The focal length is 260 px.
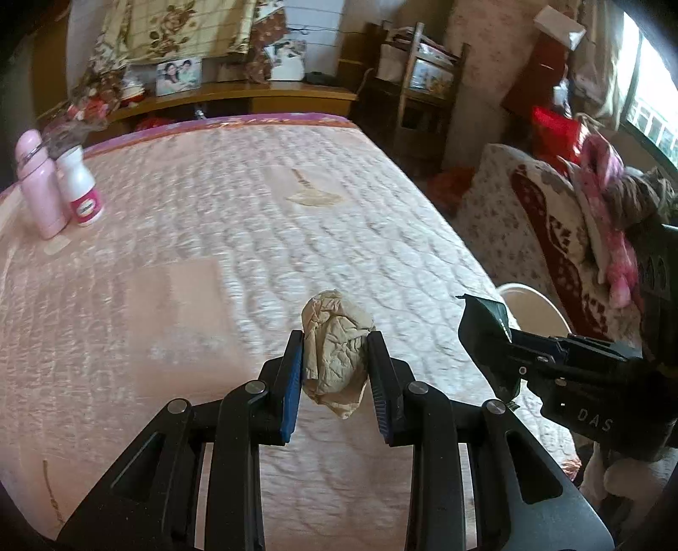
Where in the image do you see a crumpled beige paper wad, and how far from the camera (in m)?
(334, 339), 0.107 m

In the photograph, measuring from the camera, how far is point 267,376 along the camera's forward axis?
3.38 inches

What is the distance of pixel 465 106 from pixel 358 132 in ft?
3.734

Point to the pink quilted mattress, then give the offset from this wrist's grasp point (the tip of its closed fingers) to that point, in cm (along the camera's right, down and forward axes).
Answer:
(211, 237), offset (-13.0, -7.7, 12.2)

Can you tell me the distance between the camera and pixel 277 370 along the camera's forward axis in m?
0.089

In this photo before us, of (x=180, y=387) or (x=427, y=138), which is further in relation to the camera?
(x=427, y=138)

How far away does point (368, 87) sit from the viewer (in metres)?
1.260

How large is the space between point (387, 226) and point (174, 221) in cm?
25.6

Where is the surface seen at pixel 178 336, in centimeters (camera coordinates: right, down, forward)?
(-12.5, 4.8, 17.7)

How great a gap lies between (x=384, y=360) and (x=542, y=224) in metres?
0.771

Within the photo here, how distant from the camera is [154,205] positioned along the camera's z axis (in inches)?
10.70

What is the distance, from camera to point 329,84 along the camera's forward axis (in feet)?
3.999

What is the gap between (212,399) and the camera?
0.154 metres

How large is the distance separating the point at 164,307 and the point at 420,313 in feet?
0.763

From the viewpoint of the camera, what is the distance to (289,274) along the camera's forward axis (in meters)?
0.239

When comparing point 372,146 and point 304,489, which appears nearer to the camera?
point 304,489

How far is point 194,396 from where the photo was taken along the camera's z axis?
0.151 m

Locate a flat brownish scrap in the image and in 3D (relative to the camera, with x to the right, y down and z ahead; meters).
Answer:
[313,196], at (-0.028, -0.104, 0.328)

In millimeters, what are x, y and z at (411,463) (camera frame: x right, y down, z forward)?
(54, 132, 145)
